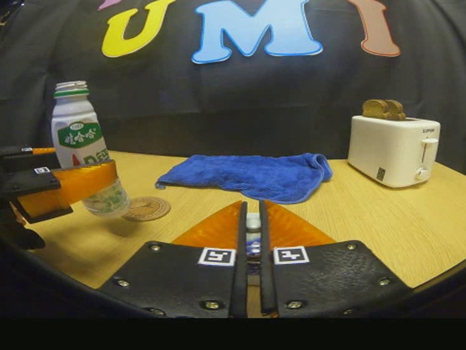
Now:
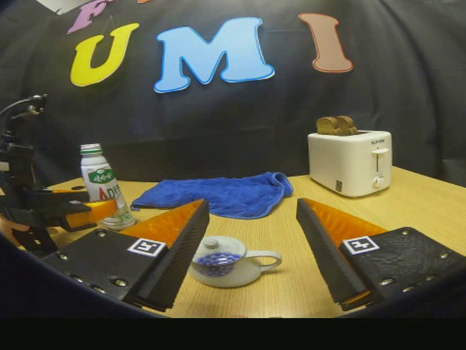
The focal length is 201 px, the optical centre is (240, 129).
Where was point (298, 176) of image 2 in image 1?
[337, 160]
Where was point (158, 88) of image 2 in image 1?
[196, 58]
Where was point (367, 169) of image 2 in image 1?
[414, 158]
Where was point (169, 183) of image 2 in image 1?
[199, 158]
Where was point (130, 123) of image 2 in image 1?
[164, 95]
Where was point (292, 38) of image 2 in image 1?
[339, 18]
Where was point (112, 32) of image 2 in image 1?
[147, 6]
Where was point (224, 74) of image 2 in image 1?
[268, 47]
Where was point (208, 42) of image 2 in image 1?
[251, 15]
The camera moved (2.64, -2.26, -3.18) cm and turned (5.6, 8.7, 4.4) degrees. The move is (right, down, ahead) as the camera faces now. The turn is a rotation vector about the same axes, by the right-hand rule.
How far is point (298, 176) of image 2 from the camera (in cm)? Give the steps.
Match in image 1: (337, 160)
Lens distortion: too large to triangulate
Depth by eye ≈ 60.4 cm
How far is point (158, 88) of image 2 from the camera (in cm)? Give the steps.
Match in image 1: (196, 58)
Lens distortion: too large to triangulate
Depth by eye ≈ 58.7 cm
